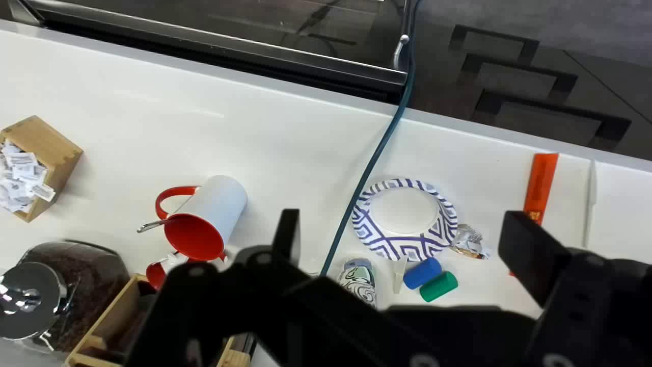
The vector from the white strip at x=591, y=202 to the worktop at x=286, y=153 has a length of 42.3 cm.
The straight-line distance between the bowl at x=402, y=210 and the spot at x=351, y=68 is 22.2 cm.
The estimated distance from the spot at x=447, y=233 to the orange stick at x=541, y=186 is 14.3 cm.
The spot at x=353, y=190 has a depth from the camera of 57.1 cm.
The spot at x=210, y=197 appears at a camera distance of 56.8 cm.
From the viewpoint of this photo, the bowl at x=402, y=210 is 56.6 cm away.
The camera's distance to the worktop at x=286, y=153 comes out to 56.0 cm.
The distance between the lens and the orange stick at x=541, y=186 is 49.9 cm.
